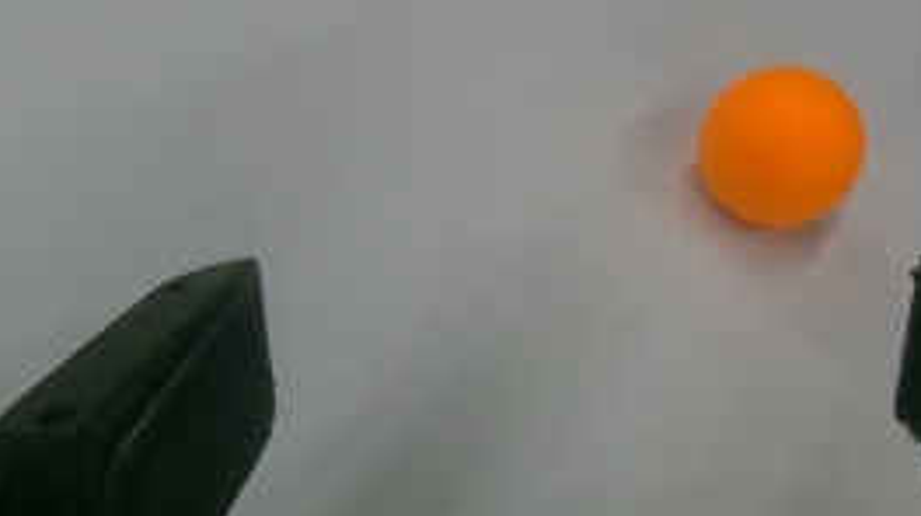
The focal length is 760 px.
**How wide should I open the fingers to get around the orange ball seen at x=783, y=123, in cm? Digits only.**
3.8

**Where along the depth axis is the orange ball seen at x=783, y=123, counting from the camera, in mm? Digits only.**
176

